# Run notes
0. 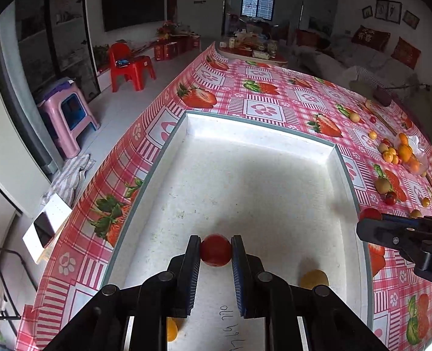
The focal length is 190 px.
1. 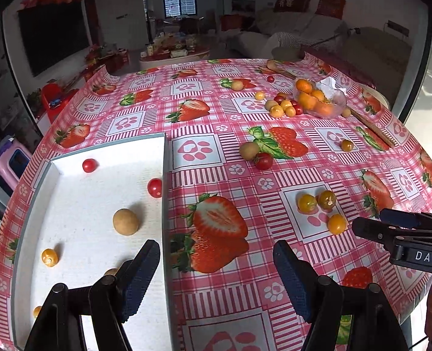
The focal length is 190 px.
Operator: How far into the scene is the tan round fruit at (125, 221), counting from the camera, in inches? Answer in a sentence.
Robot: The depth is 6.4 in.
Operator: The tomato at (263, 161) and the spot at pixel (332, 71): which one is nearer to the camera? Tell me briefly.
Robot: Looks like the tomato at (263, 161).
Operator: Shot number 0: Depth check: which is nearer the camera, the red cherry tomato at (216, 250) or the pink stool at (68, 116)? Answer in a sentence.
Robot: The red cherry tomato is closer.
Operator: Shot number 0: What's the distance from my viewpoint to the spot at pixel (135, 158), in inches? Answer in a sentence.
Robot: The spot at pixel (135, 158) sits about 7.5 in away.
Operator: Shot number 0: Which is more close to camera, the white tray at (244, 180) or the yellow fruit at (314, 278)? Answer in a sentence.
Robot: That would be the yellow fruit.
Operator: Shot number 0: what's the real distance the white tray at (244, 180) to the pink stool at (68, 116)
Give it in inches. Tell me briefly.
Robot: About 52.5 in apart.
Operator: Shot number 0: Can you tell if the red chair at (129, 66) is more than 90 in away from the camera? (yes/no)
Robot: No
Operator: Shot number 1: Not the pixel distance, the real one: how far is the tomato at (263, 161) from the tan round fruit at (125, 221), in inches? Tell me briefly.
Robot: Straight line: 6.6 in.
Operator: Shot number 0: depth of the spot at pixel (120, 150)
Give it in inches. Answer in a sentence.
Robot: I'd say 6.6 in.
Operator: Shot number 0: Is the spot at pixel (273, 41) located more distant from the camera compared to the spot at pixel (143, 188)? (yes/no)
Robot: Yes
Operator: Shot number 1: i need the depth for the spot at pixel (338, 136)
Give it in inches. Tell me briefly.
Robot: 11.6 in, roughly.
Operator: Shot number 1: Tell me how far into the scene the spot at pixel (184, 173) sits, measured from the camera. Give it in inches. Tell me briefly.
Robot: Around 9.2 in.
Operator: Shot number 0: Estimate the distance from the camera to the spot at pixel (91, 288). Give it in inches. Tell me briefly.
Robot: 4.2 in, roughly.
